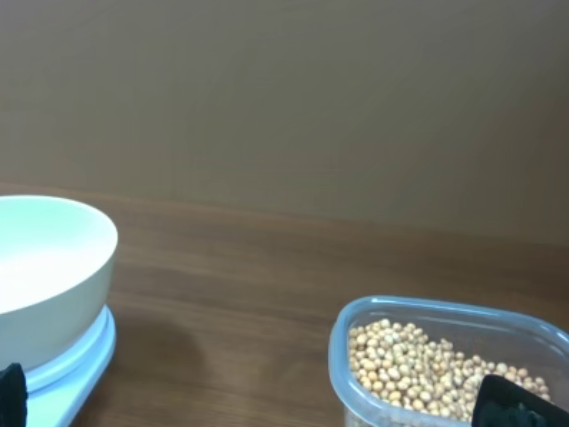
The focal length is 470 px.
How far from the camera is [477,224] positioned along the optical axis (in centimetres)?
61.8

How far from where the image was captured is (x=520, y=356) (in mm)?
330

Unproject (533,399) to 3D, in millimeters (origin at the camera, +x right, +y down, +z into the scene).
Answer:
(43, 32, 82)

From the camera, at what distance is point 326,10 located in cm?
53.0

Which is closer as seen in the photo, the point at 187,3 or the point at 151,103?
the point at 187,3

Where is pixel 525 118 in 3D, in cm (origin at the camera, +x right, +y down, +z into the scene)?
(27.6, -10.9, 55.6)

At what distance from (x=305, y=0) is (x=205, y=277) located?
12.83 inches

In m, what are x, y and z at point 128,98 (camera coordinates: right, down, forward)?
(-0.204, -0.150, 0.595)

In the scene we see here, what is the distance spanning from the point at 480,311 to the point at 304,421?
0.479 ft

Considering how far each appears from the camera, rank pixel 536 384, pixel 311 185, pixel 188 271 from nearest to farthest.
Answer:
1. pixel 536 384
2. pixel 188 271
3. pixel 311 185

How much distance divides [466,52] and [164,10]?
0.350 metres

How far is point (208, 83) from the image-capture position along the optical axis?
57.6 cm

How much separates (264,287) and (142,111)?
296mm

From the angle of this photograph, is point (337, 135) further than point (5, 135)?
No

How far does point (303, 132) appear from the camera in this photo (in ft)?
1.939

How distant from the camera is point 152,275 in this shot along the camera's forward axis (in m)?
0.468

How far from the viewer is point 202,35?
21.80 inches

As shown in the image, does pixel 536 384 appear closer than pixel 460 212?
Yes

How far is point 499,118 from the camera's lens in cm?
55.9

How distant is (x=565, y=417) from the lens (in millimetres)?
76

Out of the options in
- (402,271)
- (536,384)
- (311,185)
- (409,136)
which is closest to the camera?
(536,384)

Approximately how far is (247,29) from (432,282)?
35.5 centimetres

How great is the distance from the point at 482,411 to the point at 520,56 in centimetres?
53.1
